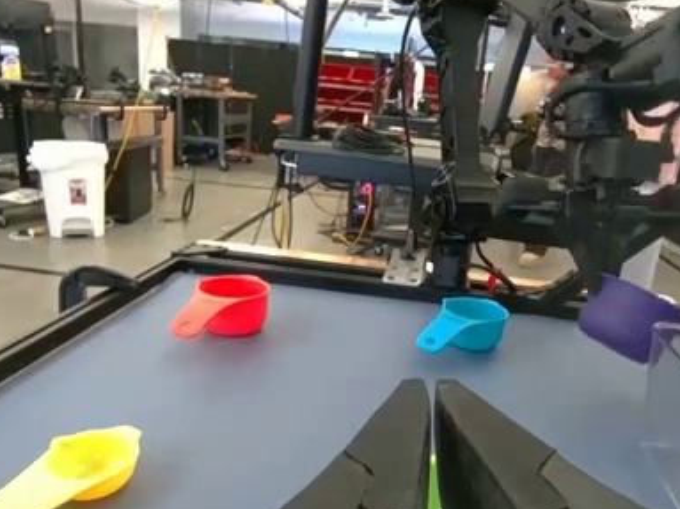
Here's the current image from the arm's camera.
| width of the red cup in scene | 8.6 cm. |
